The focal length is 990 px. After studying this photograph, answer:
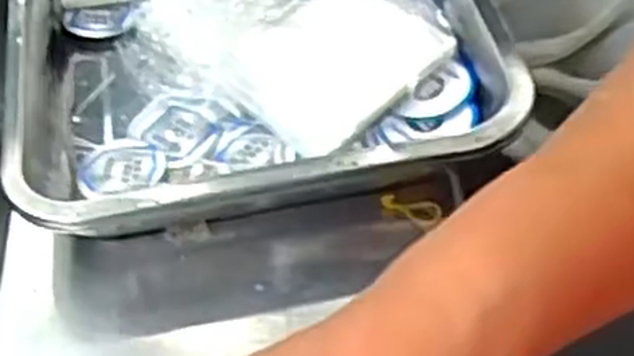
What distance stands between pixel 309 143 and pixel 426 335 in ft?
0.966

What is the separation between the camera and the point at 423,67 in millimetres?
528

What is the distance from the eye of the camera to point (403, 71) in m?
0.528

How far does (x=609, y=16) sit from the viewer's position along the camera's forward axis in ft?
3.112

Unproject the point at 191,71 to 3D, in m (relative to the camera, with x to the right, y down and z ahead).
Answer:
(-0.073, -0.062, 0.576)

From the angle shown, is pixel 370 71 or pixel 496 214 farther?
pixel 370 71

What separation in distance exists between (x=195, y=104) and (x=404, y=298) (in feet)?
1.139

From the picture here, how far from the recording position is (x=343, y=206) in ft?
1.719

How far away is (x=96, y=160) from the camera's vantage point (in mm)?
543

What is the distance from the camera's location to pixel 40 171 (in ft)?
1.748

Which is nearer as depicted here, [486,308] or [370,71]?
[486,308]

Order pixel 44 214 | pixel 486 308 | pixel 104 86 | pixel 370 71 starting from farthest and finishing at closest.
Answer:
pixel 104 86 > pixel 370 71 > pixel 44 214 > pixel 486 308

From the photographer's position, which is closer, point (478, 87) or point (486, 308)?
point (486, 308)

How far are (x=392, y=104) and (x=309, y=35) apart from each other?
0.220 feet

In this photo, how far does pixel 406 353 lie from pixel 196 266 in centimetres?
32.9

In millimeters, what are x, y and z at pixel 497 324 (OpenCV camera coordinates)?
(41, 33, 238)

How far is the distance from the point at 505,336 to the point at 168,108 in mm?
360

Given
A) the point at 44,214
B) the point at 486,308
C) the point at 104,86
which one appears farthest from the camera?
the point at 104,86

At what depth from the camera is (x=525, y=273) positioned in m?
0.243

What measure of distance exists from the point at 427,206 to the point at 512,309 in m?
0.275

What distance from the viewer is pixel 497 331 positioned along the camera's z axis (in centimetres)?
23.8

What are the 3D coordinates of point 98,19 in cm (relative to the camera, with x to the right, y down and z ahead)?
(-13.9, -10.2, 62.3)

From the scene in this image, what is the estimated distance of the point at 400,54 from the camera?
534mm
